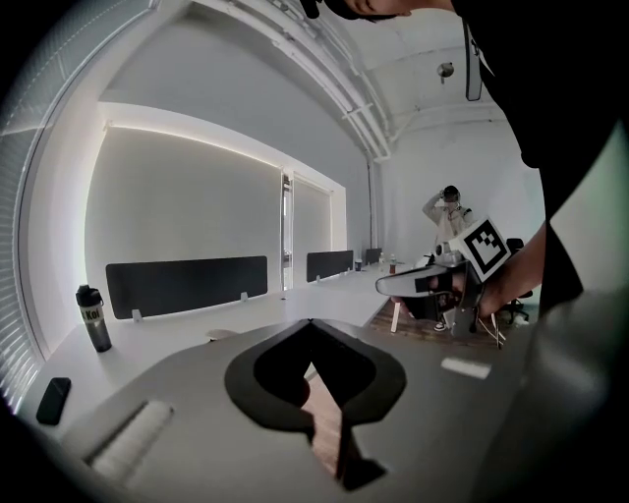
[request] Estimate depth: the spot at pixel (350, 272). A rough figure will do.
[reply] 1.7 metres
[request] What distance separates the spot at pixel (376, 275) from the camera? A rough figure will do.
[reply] 1.5 metres
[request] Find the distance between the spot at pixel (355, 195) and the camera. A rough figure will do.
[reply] 2.1 metres
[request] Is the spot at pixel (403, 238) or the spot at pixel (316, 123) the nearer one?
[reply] the spot at pixel (316, 123)
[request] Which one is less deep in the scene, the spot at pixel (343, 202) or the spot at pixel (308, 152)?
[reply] the spot at pixel (308, 152)
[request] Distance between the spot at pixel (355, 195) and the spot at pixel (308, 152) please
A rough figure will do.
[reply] 1.1 metres
